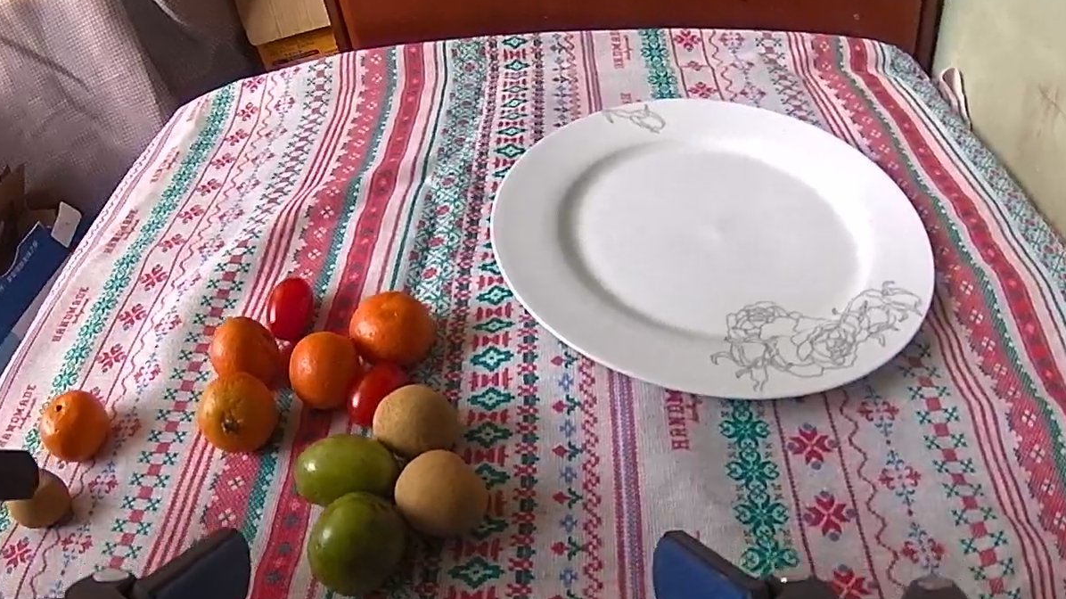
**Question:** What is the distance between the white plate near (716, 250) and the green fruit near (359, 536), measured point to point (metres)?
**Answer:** 0.194 meters

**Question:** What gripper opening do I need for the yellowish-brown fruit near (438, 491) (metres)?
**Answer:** 0.029 meters

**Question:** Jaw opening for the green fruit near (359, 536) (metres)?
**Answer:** 0.028 meters

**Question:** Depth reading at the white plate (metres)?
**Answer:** 0.272 meters

